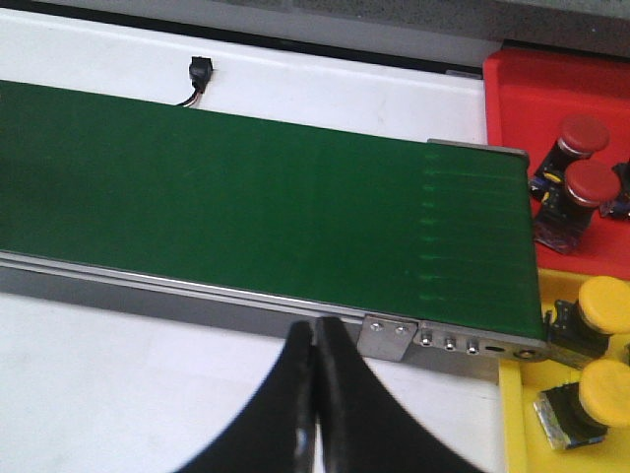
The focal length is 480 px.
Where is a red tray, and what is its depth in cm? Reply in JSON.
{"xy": [535, 88], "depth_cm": 50.8}
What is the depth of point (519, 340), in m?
0.292
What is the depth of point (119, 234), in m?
0.323
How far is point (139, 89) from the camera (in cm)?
49.9
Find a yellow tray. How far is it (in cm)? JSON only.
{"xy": [530, 453], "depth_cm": 32.0}
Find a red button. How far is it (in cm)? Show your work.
Pixel: (585, 133)
Opposite edges: (560, 133), (608, 133)
Apparent span = 608 - 560 = 48 px
True span ≈ 3.6 cm
Depth = focal length · true span / apparent span = 480 · 3.6 / 48 = 36.0 cm
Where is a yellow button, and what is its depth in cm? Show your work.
Pixel: (604, 383)
Opposite edges: (604, 360), (604, 424)
Apparent span = 424 - 360 = 64 px
True span ≈ 3.5 cm
Depth = focal length · true span / apparent span = 480 · 3.5 / 64 = 26.2 cm
